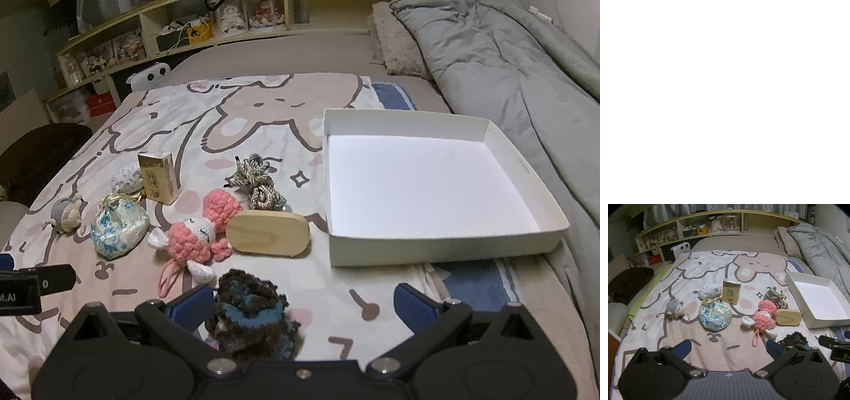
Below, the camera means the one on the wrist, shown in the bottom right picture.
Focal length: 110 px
### What is the depth value of the gold box at <731, 292>?
33.9 centimetres

### 40 centimetres — is the wooden oval block at <788, 317> closer than that to the camera? Return a boolean.
true

### What's the distance to point <699, 304> from the camera position?
32.7 centimetres

### From where this photo was taken, how far away is the pink crochet bunny at <764, 319>?
27.4 centimetres

### Which object, the pale yarn ball at <709, 292> or the floral pouch at <715, 317>, has more distance to the camera?
the pale yarn ball

### Who's farther from the camera here, the wooden shelf headboard at <713, 226> or the grey crochet mouse at <674, 308>?
the wooden shelf headboard

### Give me the range from the camera to point <784, 239>.
71.7 centimetres

### does the camera sit more than 61 centimetres from point <706, 301>
Return a boolean.
false

